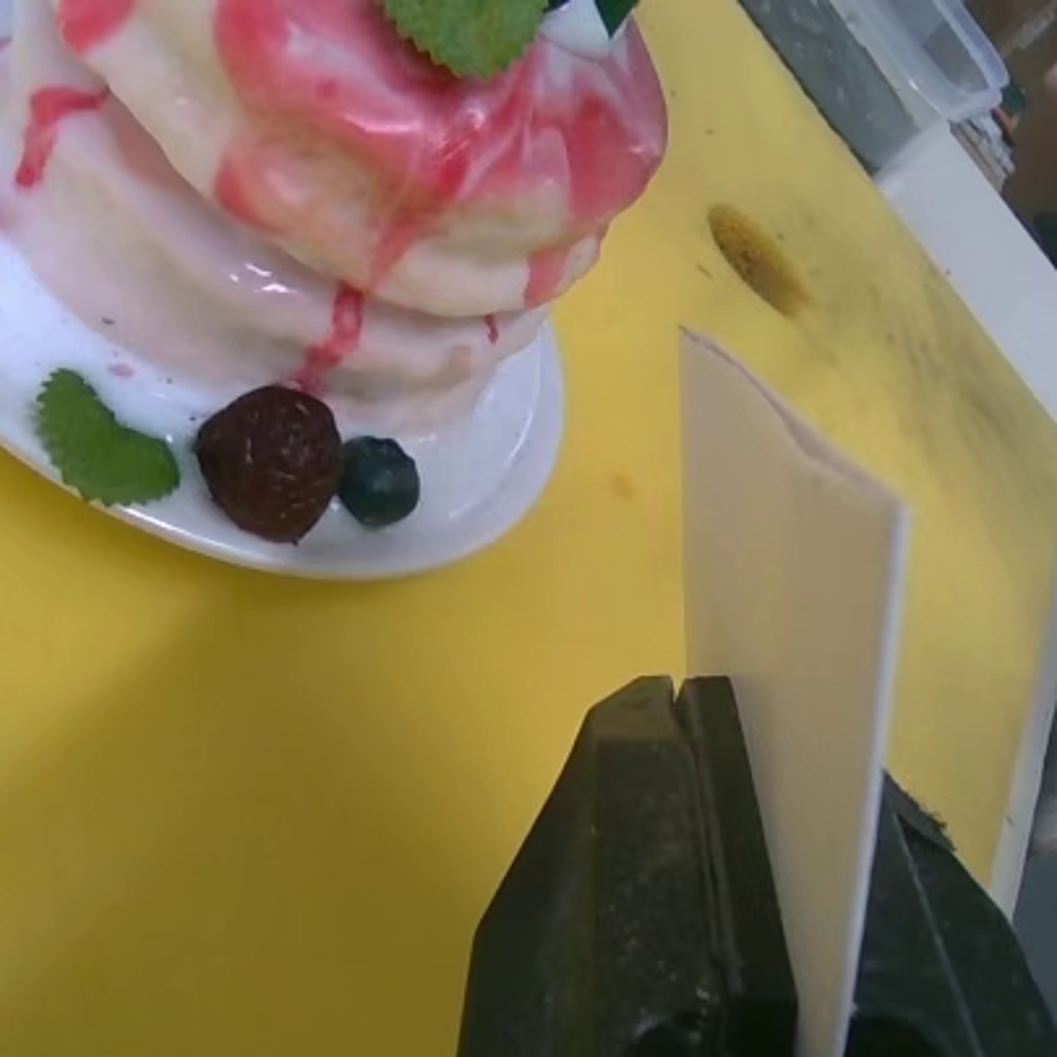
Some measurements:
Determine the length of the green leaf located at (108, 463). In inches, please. The longest side of the green leaf located at (108, 463) is approximately 0.7 in.
